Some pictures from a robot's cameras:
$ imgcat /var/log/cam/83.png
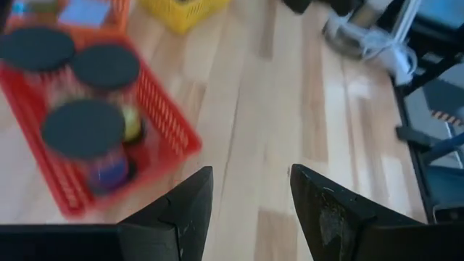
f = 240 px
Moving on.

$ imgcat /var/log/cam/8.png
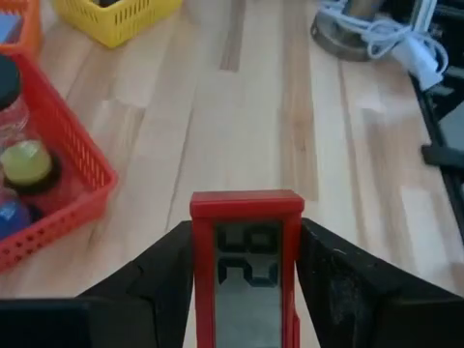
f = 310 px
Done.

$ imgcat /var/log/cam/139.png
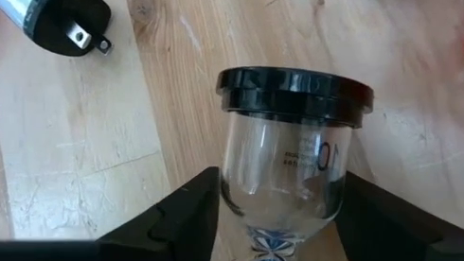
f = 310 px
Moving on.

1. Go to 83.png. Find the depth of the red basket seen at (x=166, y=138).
Approximately 250 millimetres.
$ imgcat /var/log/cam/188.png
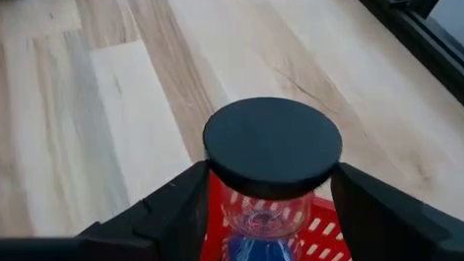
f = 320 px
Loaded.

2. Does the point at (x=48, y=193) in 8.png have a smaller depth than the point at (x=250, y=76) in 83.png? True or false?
True.
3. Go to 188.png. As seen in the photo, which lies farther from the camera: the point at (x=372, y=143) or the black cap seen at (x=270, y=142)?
The point at (x=372, y=143).
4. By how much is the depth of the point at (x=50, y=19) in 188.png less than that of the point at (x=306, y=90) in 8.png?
95 millimetres.
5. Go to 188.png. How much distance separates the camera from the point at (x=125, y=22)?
Approximately 283 millimetres.
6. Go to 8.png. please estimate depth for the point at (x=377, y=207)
Approximately 303 millimetres.
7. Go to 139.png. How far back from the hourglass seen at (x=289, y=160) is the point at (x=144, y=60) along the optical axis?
Approximately 54 millimetres.
